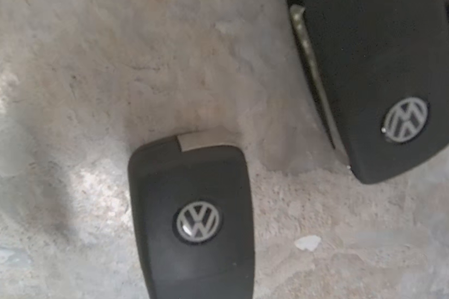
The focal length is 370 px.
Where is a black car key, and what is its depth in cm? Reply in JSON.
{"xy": [187, 173], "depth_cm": 9.2}
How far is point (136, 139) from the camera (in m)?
0.10
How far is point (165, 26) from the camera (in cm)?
9.2
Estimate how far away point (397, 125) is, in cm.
9.4
